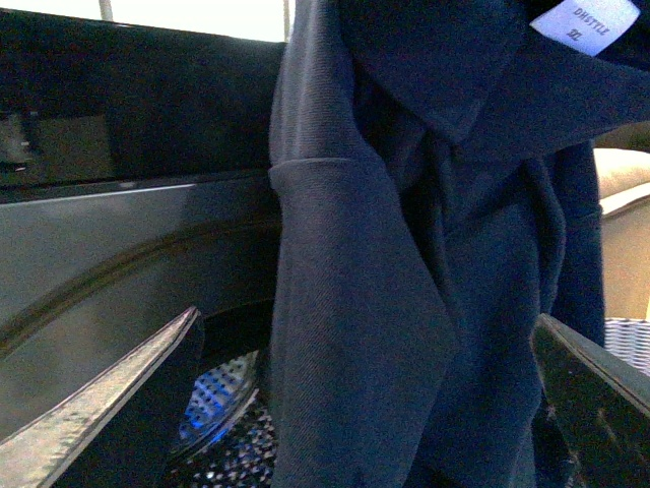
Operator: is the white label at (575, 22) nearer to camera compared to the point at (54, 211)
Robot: yes
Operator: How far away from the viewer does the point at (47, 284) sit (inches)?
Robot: about 7.1 inches
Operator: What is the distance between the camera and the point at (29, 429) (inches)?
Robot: about 2.4 inches
